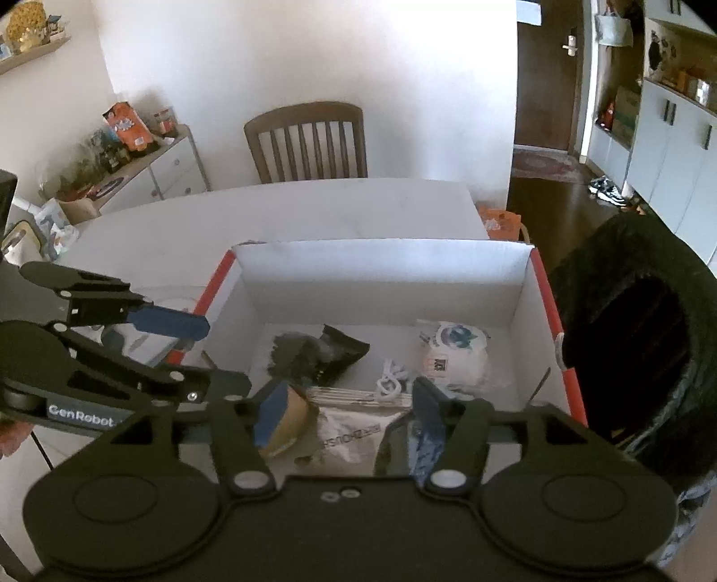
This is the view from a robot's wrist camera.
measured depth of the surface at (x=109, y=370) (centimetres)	11.1
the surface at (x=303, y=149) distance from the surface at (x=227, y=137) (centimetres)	32.9
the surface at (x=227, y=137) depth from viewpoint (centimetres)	116.5
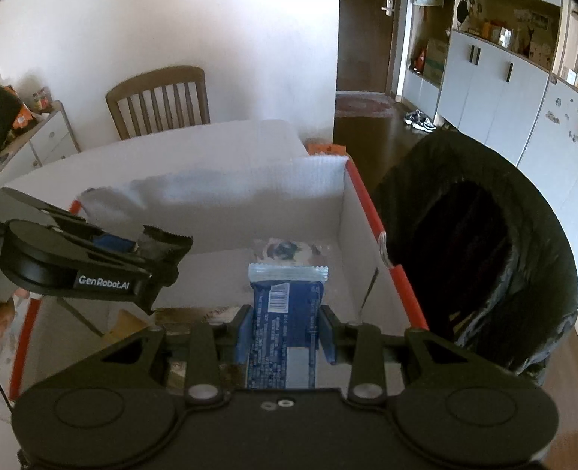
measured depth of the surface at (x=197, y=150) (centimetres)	46.2
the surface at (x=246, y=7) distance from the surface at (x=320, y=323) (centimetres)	116.2
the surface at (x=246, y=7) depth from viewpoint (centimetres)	80.3
